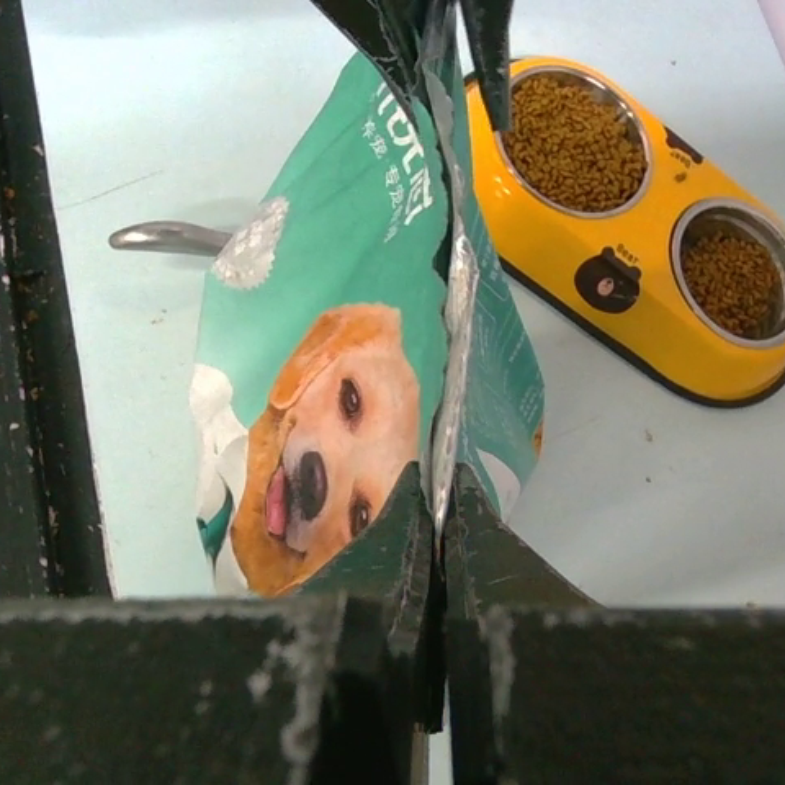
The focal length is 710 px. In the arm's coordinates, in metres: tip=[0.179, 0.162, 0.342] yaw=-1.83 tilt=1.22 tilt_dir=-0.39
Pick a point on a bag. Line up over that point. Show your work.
Bag: at (367, 375)
Going straight down, the gripper lands at: (271, 571)
Error right in the picture ~ -0.004 m
Error up in the picture ~ 0.041 m
Picture right, in the arm's axes = (cos(yaw), sin(yaw)) = (cos(-1.83), sin(-1.83)) = (-0.256, -0.967)
Picture up, in the arm's axes = (-sin(yaw), cos(yaw)) = (0.967, -0.256)
Move = error right * picture right + error up * picture up = -0.004 * (-0.256, -0.967) + 0.041 * (0.967, -0.256) = (0.041, -0.007) m
New position = tip + move = (0.179, 0.162) + (0.041, -0.007) = (0.220, 0.155) m
Length of the move = sqrt(0.041**2 + (-0.007)**2) = 0.042 m
Lined up to begin with (within 0.02 m)? 0.042 >= 0.02, so no
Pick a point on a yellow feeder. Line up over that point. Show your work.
Yellow feeder: at (597, 260)
Going straight down, the gripper lands at: (271, 571)
Error right in the picture ~ 0.223 m
Error up in the picture ~ 0.233 m
Picture right, in the arm's axes = (cos(yaw), sin(yaw)) = (cos(-1.83), sin(-1.83)) = (-0.256, -0.967)
Picture up, in the arm's axes = (-sin(yaw), cos(yaw)) = (0.967, -0.256)
Move = error right * picture right + error up * picture up = 0.223 * (-0.256, -0.967) + 0.233 * (0.967, -0.256) = (0.168, -0.275) m
New position = tip + move = (0.179, 0.162) + (0.168, -0.275) = (0.347, -0.113) m
Length of the move = sqrt(0.168**2 + (-0.275)**2) = 0.322 m
Lined up to begin with (within 0.02 m)? 0.322 >= 0.02, so no
